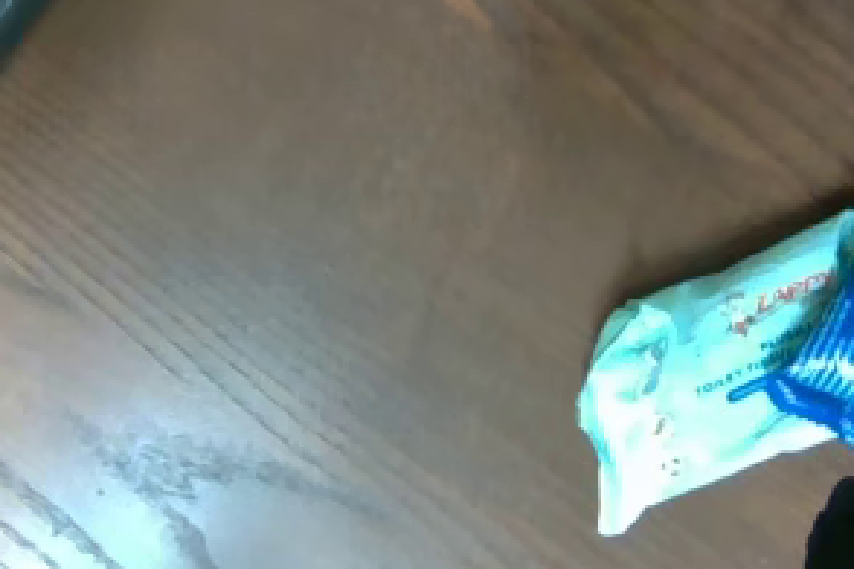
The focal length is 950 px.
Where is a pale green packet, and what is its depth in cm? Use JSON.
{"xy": [681, 416], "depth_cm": 32.6}
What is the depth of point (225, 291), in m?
0.37
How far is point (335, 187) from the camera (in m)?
0.37
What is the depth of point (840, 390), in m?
0.31
